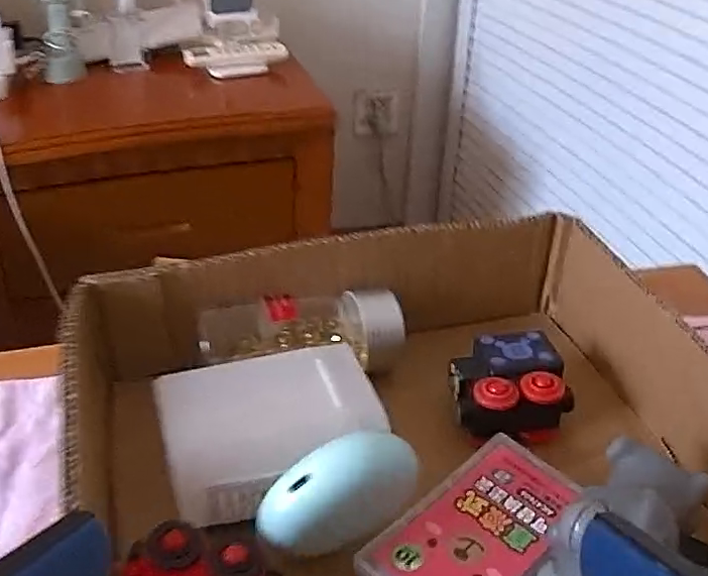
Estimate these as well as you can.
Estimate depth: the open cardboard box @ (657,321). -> about 31.5 cm
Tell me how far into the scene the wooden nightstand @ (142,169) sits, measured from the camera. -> about 83.6 cm
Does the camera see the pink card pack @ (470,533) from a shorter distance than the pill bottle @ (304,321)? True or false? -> true
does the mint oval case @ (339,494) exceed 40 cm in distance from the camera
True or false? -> false
